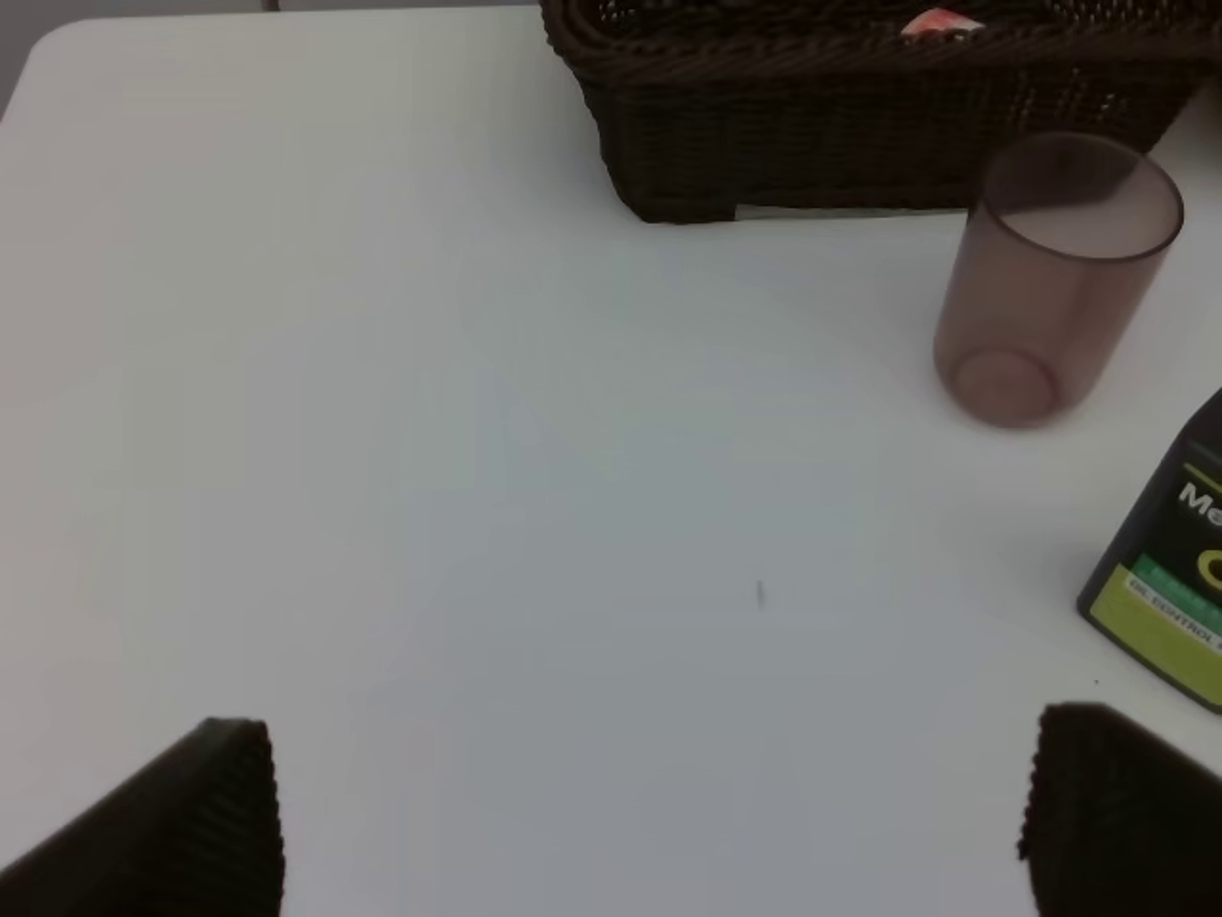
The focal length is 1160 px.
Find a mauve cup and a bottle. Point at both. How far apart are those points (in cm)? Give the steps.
Mauve cup: pixel (1075, 220), depth ≈ 43.8 cm
Bottle: pixel (1152, 593), depth ≈ 38.3 cm
Gap across the image ≈ 13.2 cm
Depth gap = 43.8 - 38.3 = 5.5 cm
Distance = sqrt(gap across the image^2 + depth gap^2) = sqrt(13.2^2 + 5.5^2) = 14.3 cm
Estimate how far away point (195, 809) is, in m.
0.096
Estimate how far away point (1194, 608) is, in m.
0.373
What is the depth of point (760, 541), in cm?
44.3
